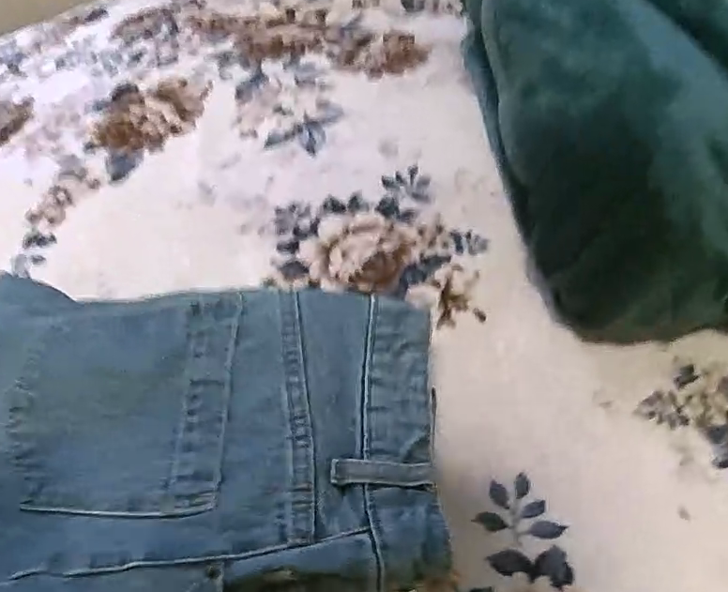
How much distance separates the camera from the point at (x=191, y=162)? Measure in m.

Maybe 0.467 m.

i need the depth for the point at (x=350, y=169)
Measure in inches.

Somewhere near 17.6 in.

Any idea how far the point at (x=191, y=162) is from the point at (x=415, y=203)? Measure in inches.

Approximately 7.6 in.

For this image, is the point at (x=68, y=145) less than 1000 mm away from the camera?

yep

